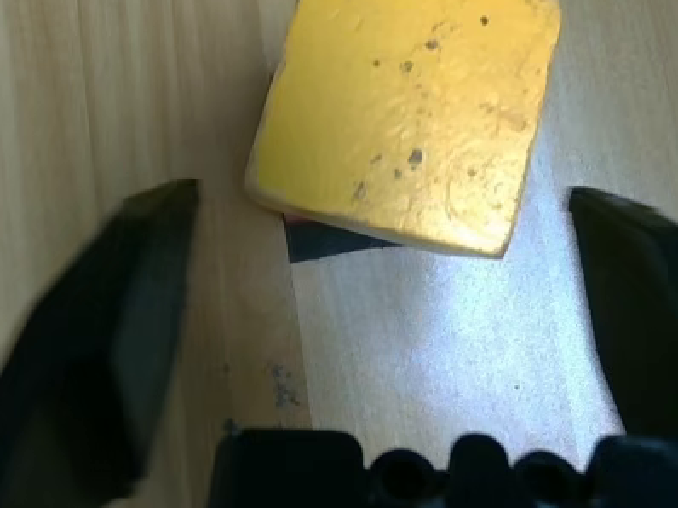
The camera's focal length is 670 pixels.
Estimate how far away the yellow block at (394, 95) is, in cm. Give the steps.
Actual span ≈ 3.7 cm
Opposite edges: (278, 65), (535, 133)
Span in the image = √((535 − 278)² + (133 − 65)²) = 266 px
Distance from the camera = focal length × actual span / span in the image = 670 × 3.7 / 266 = 9.3 cm
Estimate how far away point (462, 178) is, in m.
0.092
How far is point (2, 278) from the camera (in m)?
0.205
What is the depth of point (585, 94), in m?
0.221
